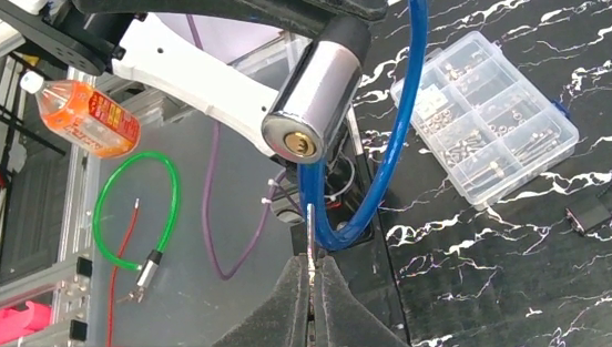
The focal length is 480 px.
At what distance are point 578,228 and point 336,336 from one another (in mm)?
493

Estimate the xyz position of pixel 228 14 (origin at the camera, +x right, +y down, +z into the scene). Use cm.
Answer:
(-3.2, -6.6, 20.6)

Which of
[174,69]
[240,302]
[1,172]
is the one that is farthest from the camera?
[1,172]

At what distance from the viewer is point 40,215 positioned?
229.8 centimetres

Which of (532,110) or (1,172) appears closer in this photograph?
(532,110)

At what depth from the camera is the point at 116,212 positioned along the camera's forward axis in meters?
0.840

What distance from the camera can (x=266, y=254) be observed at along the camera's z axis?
66.1 cm

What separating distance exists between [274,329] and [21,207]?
2704mm

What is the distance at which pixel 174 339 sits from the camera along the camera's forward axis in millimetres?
669

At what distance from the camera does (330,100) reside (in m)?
0.165

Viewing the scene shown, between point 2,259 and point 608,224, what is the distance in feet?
8.297

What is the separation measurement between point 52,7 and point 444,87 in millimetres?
435

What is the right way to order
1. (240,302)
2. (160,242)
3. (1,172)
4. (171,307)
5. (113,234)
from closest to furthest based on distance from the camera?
(240,302) → (171,307) → (160,242) → (113,234) → (1,172)

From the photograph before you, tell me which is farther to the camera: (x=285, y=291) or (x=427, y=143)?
(x=427, y=143)

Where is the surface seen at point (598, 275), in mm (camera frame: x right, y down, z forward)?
(293, 102, 466)

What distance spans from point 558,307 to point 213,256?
455 mm

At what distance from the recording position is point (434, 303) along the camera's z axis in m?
0.528

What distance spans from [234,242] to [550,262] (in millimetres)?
414

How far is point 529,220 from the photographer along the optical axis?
521 millimetres

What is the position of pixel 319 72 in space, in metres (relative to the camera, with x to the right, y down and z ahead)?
(0.005, -0.035, 0.169)

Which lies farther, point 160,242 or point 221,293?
point 160,242

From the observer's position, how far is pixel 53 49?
0.489 meters

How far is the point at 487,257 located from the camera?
524 millimetres
